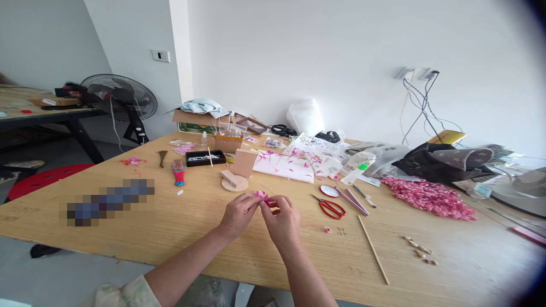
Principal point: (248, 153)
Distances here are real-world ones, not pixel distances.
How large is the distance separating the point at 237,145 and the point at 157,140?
44.1cm

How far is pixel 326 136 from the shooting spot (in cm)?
108.8

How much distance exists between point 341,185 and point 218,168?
53.7 cm

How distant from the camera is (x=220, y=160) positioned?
600mm

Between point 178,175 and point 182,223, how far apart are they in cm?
20.9

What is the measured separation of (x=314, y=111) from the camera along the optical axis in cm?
111.6

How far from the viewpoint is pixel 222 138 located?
2.112 ft

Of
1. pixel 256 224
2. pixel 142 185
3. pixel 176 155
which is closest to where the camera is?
pixel 256 224

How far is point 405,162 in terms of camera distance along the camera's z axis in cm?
78.0

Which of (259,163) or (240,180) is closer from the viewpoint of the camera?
(240,180)

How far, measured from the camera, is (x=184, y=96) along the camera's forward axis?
3.575 ft

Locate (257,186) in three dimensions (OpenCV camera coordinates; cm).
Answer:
(3.2, 16.3, 49.5)

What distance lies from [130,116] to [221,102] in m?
0.732

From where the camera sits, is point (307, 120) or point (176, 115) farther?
point (307, 120)

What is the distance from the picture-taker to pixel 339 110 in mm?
1117

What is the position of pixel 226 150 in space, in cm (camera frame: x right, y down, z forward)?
(-11.5, -1.8, 68.6)

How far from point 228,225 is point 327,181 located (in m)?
0.496

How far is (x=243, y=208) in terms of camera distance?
27.1cm

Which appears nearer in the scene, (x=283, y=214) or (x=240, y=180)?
(x=283, y=214)

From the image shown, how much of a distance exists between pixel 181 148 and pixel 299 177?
58.0 centimetres

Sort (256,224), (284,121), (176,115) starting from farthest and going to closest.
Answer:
(284,121)
(176,115)
(256,224)

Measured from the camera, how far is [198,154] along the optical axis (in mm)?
627

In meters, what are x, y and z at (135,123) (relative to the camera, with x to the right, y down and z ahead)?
(-0.863, -0.298, 1.014)
